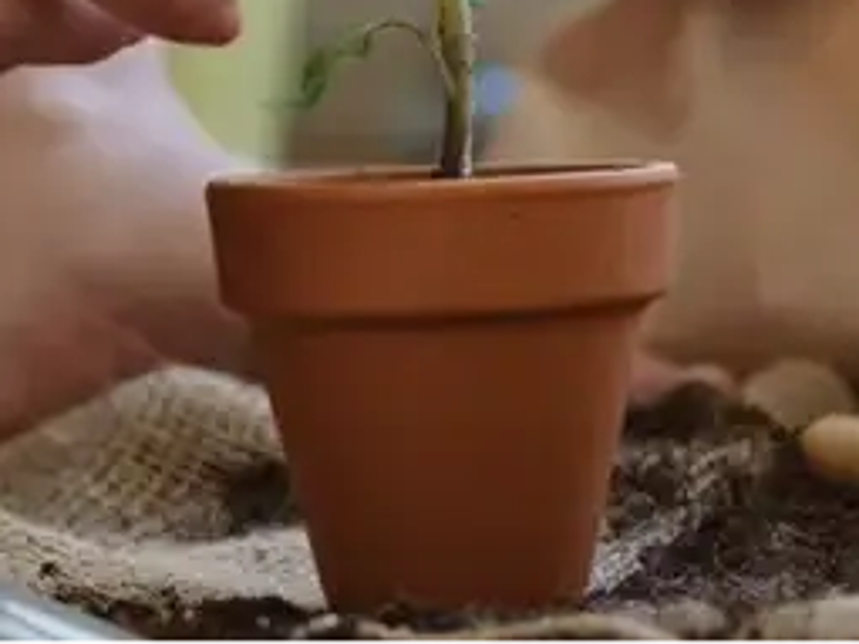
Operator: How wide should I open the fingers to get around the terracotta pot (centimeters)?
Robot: 9.6 cm
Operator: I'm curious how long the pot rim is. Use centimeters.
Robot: 10.4 cm
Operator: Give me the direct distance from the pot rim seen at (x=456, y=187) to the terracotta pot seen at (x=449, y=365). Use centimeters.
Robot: 4.1 cm
